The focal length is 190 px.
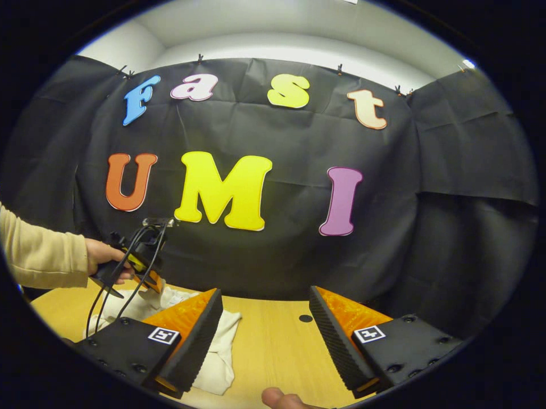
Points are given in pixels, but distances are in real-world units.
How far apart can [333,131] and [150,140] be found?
81.0 centimetres

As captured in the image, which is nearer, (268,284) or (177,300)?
(177,300)

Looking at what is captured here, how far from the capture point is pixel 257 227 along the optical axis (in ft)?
2.241

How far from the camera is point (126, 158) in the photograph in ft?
1.994

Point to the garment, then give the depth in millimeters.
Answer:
(220,341), 372 millimeters

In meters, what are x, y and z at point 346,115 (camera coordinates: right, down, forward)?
(0.347, -0.478, 0.711)

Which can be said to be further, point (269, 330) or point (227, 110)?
point (227, 110)

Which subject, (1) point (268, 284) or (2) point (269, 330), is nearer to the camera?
(2) point (269, 330)

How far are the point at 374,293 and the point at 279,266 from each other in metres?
0.549

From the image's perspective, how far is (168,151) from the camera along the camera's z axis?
2.104 ft

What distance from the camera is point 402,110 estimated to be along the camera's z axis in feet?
2.296

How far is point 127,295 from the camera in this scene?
1.447 ft

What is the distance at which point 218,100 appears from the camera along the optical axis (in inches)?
26.04

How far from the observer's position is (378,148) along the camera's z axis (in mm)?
703

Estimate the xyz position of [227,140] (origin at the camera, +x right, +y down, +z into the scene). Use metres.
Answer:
(-0.181, -0.295, 0.669)

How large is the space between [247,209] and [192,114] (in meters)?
0.540

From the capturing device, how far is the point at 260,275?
70.6 cm

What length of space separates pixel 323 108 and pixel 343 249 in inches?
28.82
